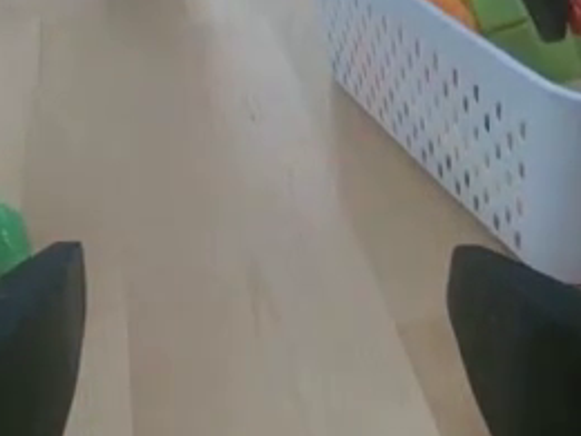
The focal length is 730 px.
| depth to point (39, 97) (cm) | 38.4 |
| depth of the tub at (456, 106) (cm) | 26.5 |
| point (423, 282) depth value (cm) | 27.3 |
